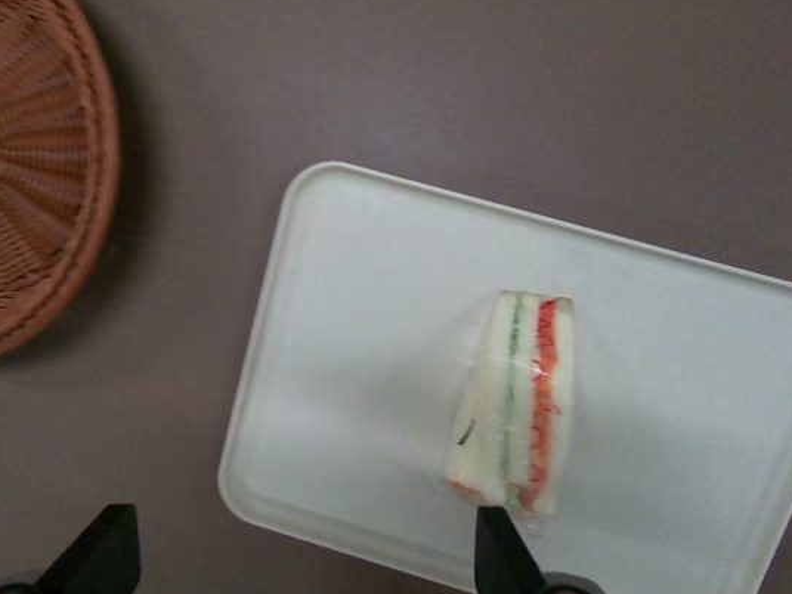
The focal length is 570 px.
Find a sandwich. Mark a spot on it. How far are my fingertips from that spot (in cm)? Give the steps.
Where the fingertips would meet: pixel (311, 513), depth ≈ 16.3 cm
Sandwich: pixel (520, 404), depth ≈ 36.4 cm
Ahead = object depth - fingertip depth = 36.4 - 16.3 = 20.1 cm
Right of the fingertips ≈ 11.8 cm
Down from the fingertips ≈ -0.5 cm
Distance = √(ahead² + right² + down²) = √(20.1² + 11.8² + (-0.5)²) = 23.3 cm
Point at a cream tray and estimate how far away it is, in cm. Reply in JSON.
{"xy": [365, 339], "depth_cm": 40.1}
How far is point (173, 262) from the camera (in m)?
0.410
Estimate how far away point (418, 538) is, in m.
0.417
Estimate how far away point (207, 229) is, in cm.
40.3
